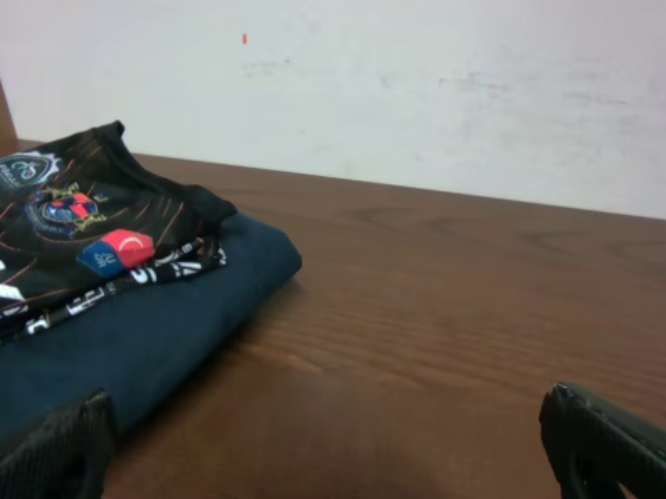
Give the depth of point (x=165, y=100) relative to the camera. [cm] 60.7 centimetres
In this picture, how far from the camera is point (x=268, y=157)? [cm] 62.6 centimetres
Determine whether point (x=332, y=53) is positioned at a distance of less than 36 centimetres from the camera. Nope
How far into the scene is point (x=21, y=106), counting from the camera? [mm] 642 millimetres
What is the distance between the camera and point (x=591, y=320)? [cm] 39.7 centimetres
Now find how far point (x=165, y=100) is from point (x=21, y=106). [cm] 22.6 centimetres
